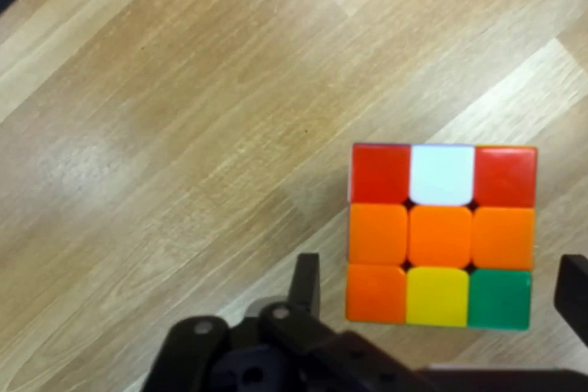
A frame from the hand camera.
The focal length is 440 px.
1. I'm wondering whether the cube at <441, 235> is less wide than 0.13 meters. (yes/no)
Yes
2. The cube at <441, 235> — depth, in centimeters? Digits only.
13.8
